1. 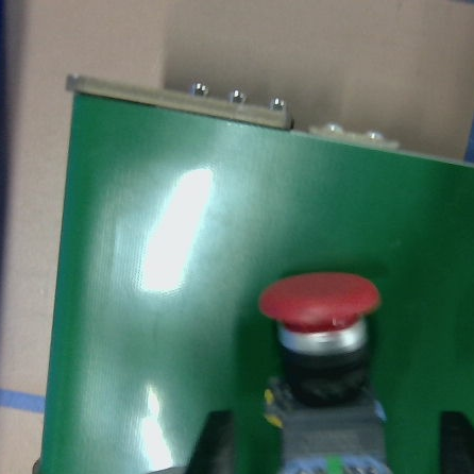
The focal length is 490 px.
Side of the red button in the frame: right.
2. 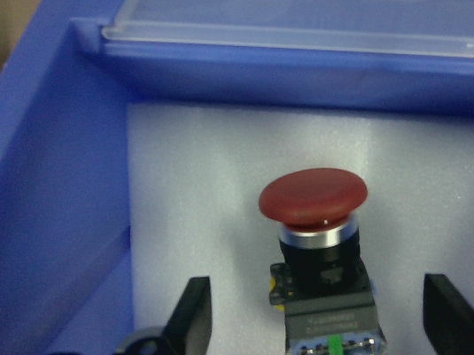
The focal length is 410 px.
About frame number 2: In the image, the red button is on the right.
